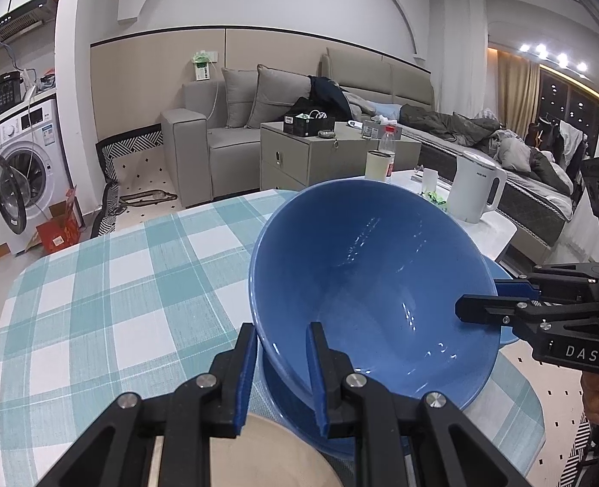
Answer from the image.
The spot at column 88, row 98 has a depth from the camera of 110 centimetres.
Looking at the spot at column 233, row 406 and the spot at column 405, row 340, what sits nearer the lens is the spot at column 233, row 406.
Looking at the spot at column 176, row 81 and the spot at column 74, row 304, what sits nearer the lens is the spot at column 74, row 304.
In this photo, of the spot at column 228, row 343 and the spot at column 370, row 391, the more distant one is the spot at column 228, row 343.
